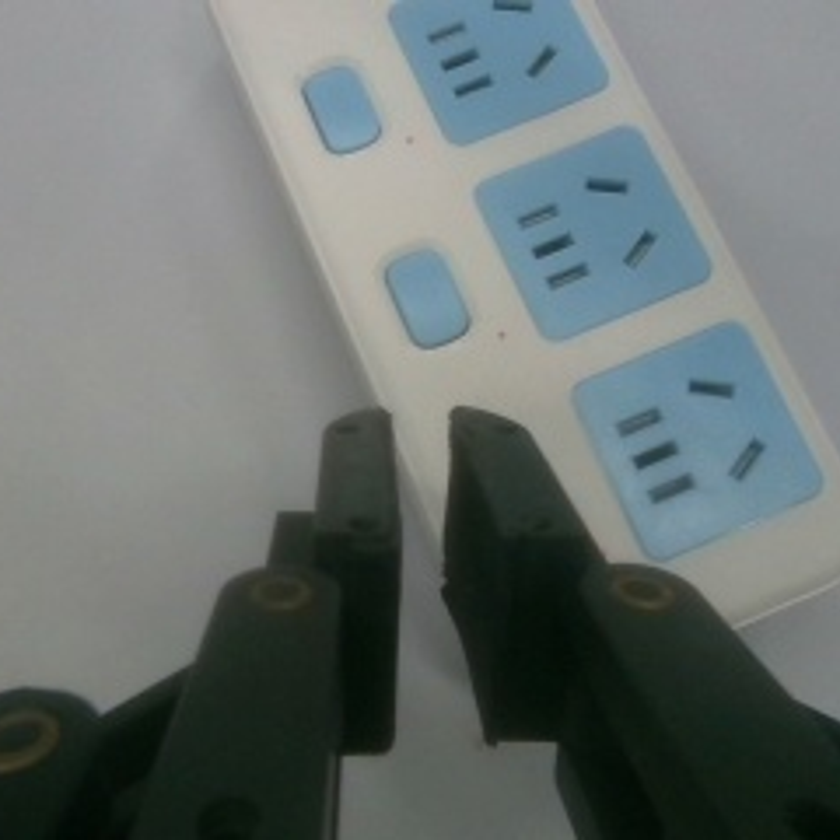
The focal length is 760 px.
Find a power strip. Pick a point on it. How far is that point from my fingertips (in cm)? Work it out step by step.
Where the fingertips would meet: pixel (412, 464), depth ≈ 11.2 cm
Power strip: pixel (537, 281), depth ≈ 13.8 cm
Ahead = object depth - fingertip depth = 13.8 - 11.2 = 2.6 cm
Right of the fingertips ≈ 2.5 cm
Down from the fingertips ≈ -3.2 cm
Total distance = √(ahead² + right² + down²) = √(2.6² + 2.5² + (-3.2)²) = 4.8 cm
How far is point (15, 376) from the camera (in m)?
0.170
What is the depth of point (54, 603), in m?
0.162
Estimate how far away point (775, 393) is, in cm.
13.2
